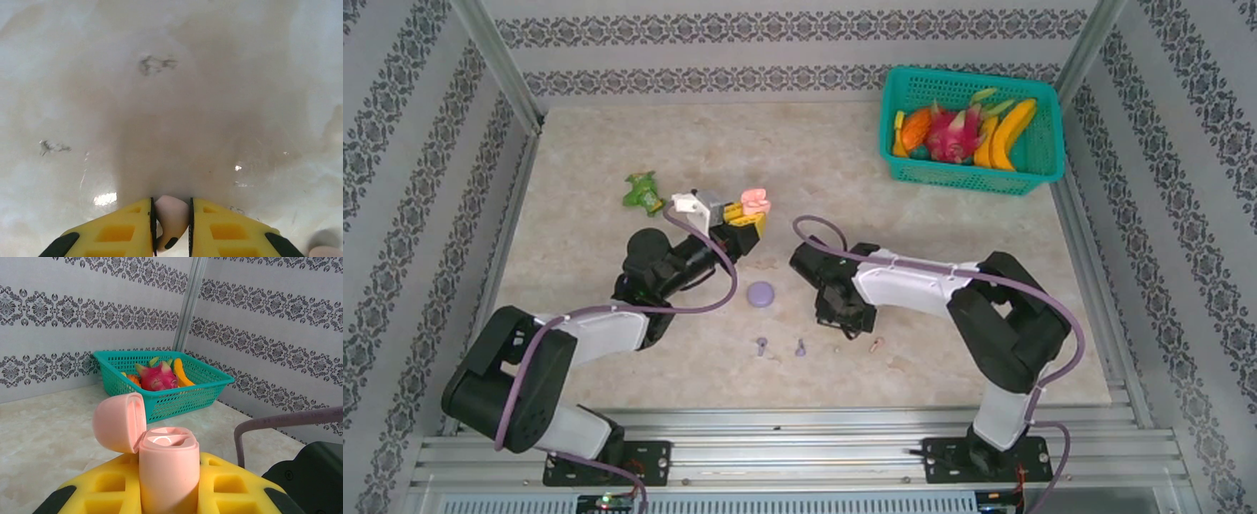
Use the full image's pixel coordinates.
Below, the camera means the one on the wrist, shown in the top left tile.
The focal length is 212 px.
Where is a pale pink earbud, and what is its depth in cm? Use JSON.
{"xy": [170, 222], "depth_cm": 8.6}
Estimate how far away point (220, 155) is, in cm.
8.6
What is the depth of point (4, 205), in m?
0.09
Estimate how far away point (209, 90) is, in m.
0.08
